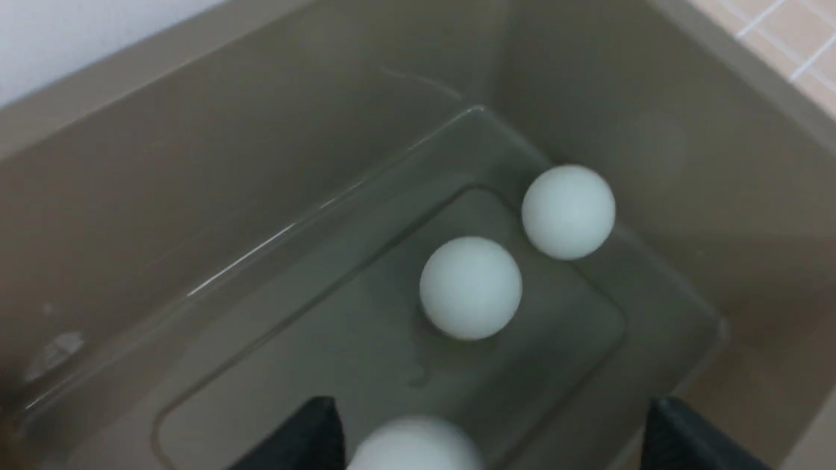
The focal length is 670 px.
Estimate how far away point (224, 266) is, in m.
0.275
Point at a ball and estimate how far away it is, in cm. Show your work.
Pixel: (569, 211)
Opposite edges: (534, 245), (601, 178)
Apparent size = √((601 − 534)² + (245 − 178)²) = 95 px
Real size ≈ 4.0 cm
Depth = focal length × real size ÷ apparent size = 670 × 4.0 ÷ 95 = 28.2 cm
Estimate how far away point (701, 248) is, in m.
0.301
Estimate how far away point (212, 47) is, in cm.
20.8
